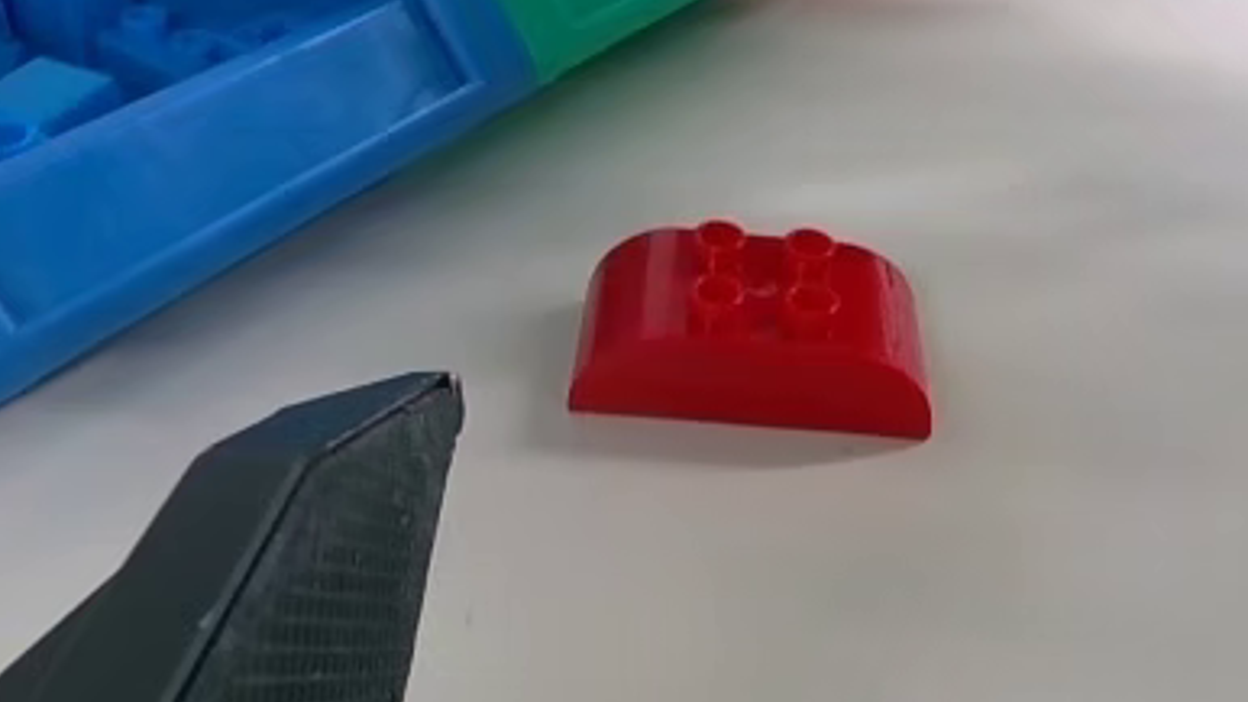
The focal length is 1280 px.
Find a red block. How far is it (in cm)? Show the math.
Location: (719, 321)
Endpoints: (586, 311), (915, 338)
Span in the image = sqrt((915 - 586)**2 + (338 - 311)**2) = 330 px
True span ~ 5.7 cm
Distance = focal length * true span / span in the image = 1280 * 5.7 / 330 = 22.1 cm
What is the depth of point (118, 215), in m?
0.19
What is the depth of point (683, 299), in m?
0.22
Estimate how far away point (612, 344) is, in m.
0.21
